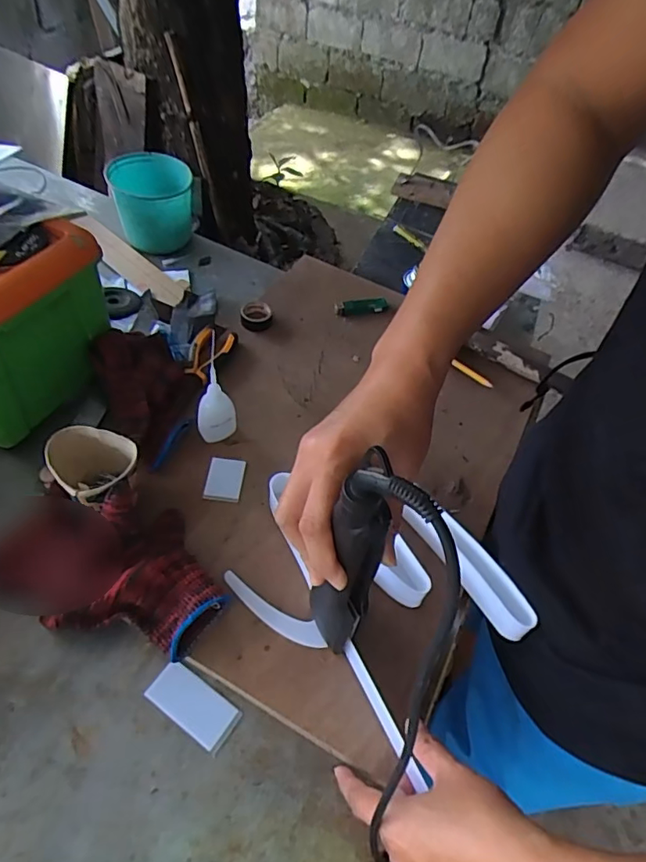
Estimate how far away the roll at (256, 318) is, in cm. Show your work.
Endpoints: (240, 316), (273, 316)
Actual size ~ 4.7 cm
Size in pixels = 273 - 240 = 33 px
Focal length ~ 530 px
Distance from the camera = focal length * actual size / size in pixels = 530 * 4.7 / 33 = 75.5 cm
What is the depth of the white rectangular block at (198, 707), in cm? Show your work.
Endpoints: (157, 676), (228, 735)
Actual size ~ 8.3 cm
Size in pixels = sqrt((228 - 157)**2 + (735 - 676)**2) = 92 px
Distance from the camera = focal length * actual size / size in pixels = 530 * 8.3 / 92 = 47.8 cm
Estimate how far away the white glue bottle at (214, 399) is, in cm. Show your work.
Endpoints: (213, 331), (222, 441)
Actual size ~ 12.1 cm
Size in pixels = sqrt((222 - 213)**2 + (441 - 331)**2) = 110 px
Distance from the camera = focal length * actual size / size in pixels = 530 * 12.1 / 110 = 58.3 cm
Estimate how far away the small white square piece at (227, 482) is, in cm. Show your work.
Endpoints: (228, 458), (220, 501)
Actual size ~ 4.8 cm
Size in pixels = sqrt((228 - 220)**2 + (501 - 458)**2) = 44 px
Distance from the camera = focal length * actual size / size in pixels = 530 * 4.8 / 44 = 57.8 cm
